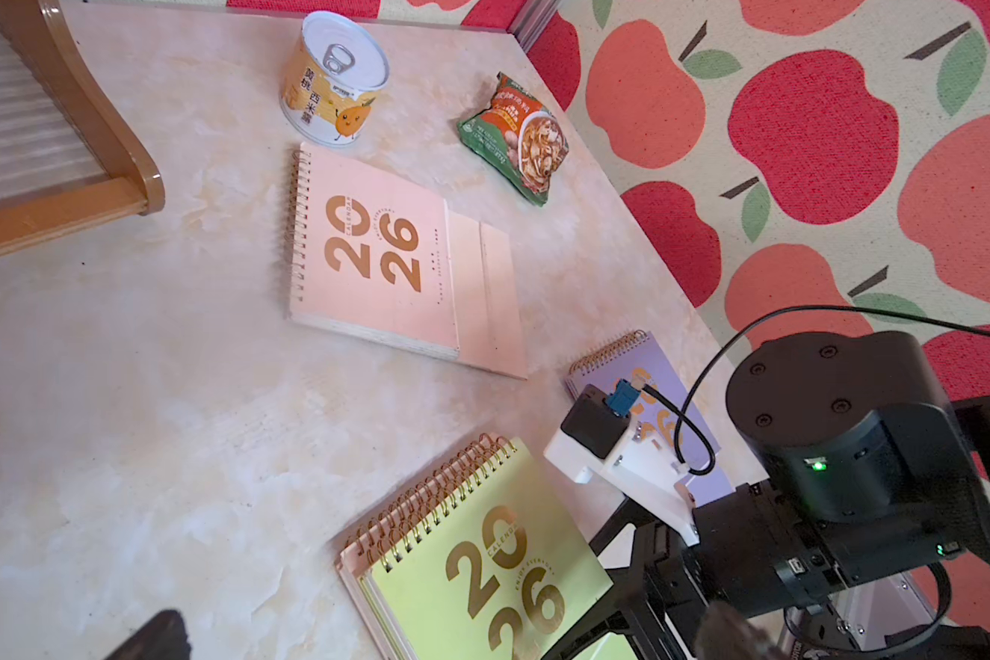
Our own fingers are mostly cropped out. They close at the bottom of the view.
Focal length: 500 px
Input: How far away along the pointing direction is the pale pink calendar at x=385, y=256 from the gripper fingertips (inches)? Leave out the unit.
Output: 12.7
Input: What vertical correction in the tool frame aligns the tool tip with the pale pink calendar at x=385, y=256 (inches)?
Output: 1.3 down
